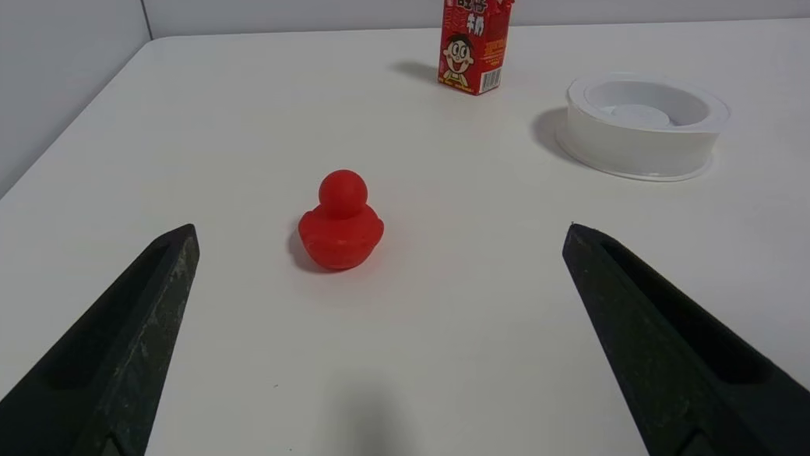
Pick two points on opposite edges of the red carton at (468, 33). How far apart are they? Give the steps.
True span: about 5.5 cm
Endpoints: (441, 31), (506, 37)
Span in the image = sqrt((506 - 441)^2 + (37 - 31)^2) = 65 px
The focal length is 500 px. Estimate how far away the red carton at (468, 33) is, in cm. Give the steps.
Depth = focal length * true span / span in the image = 500 * 5.5 / 65 = 42.3 cm
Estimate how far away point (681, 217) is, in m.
0.302
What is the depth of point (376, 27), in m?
0.602
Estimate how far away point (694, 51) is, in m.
0.511
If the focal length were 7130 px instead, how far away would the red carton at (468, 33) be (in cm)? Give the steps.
Depth = focal length * true span / span in the image = 7130 * 5.5 / 65 = 603.3 cm
